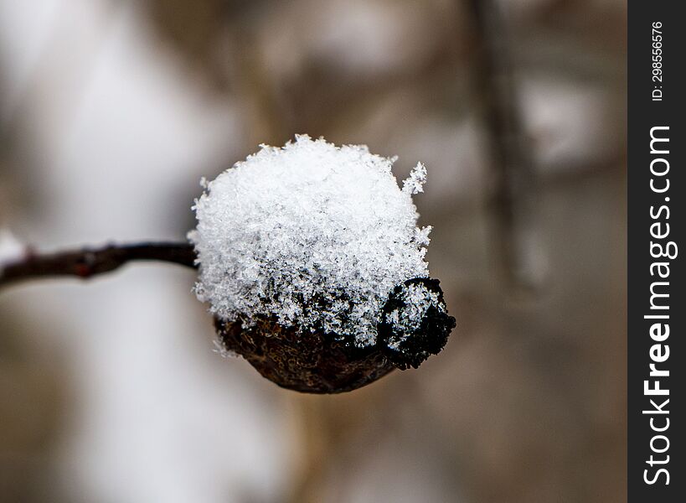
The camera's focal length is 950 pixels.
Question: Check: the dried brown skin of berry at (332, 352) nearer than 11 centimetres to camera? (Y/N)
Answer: Y

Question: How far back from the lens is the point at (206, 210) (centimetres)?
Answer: 7.0

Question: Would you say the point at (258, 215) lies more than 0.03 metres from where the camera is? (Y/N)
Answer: Y

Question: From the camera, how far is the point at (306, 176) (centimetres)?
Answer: 6.6

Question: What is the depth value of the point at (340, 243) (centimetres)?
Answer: 6.4

